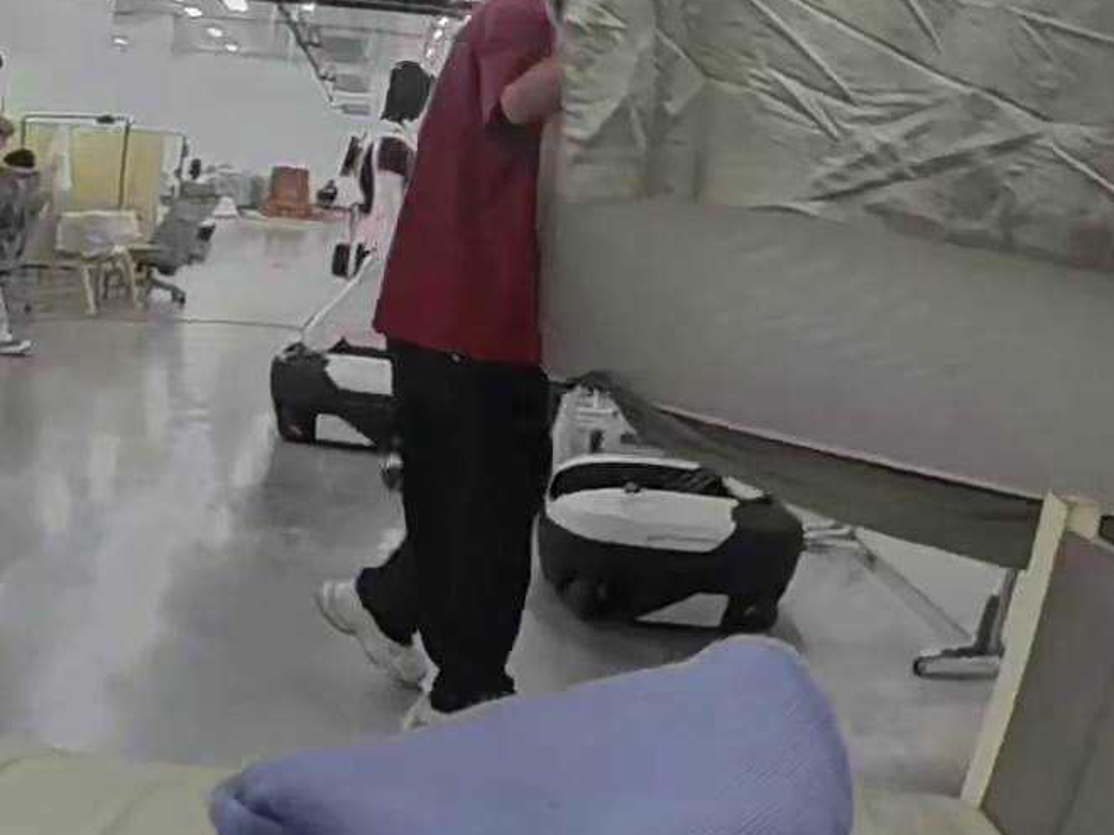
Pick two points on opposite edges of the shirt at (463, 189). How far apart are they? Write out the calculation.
Actual size ≈ 61.1 cm
Endpoints: (456, 354), (472, 16)
Apparent size = sqrt((472 - 456)^2 + (354 - 16)^2) = 338 px
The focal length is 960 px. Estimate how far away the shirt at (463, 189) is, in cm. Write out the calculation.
Depth = focal length * actual size / apparent size = 960 * 61.1 / 338 = 173.5 cm
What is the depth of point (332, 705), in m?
2.05
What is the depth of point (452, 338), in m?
1.71
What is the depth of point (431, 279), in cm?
170.5
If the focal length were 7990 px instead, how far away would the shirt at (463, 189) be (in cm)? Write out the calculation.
Depth = focal length * actual size / apparent size = 7990 * 61.1 / 338 = 1444.3 cm
